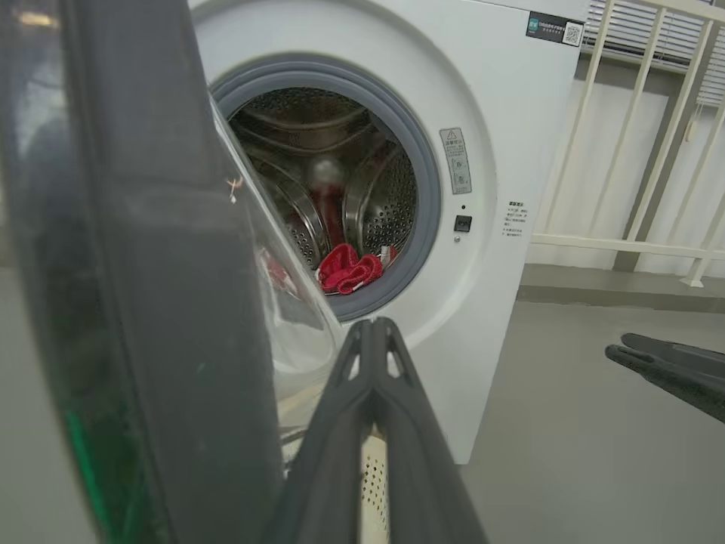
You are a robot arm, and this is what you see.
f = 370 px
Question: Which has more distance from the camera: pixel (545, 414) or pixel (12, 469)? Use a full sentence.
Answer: Ranking pixel (12, 469) and pixel (545, 414) by depth, the farther comes out as pixel (545, 414).

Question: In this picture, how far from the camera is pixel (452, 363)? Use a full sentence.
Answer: The camera is separated from pixel (452, 363) by 21.1 in.

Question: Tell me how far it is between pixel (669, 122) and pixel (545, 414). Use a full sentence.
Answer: As the crow flies, pixel (669, 122) to pixel (545, 414) is 42.9 in.

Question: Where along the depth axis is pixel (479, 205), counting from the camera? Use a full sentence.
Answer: The scene depth at pixel (479, 205) is 18.1 in.

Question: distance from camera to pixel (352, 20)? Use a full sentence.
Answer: The distance from the camera to pixel (352, 20) is 14.7 in.

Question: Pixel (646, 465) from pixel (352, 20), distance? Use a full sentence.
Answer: Going straight from pixel (646, 465) to pixel (352, 20) covers 35.1 in.

